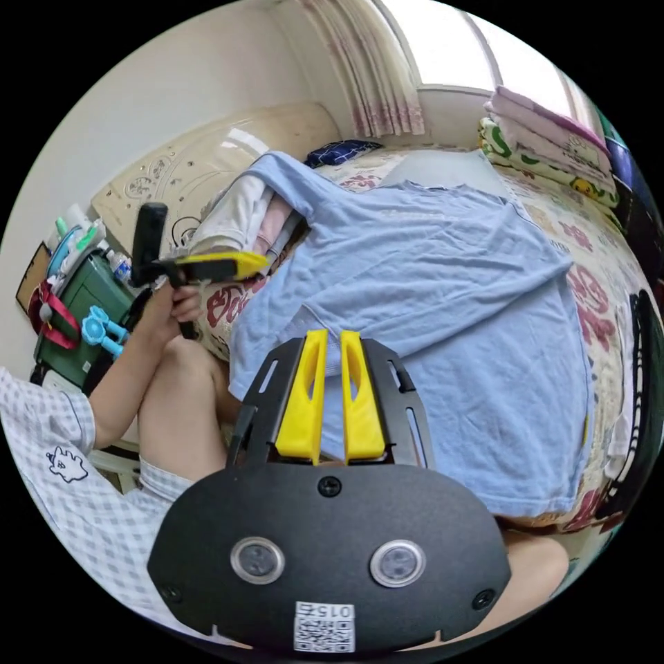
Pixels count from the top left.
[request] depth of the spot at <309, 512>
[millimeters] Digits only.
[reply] 38
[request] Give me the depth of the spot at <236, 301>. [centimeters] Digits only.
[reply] 47.0
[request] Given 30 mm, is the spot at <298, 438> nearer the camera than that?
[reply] no
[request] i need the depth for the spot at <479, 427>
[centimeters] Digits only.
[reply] 18.2
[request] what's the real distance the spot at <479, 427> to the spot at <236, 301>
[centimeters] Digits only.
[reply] 55.0
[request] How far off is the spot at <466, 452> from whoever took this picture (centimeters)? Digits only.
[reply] 17.4
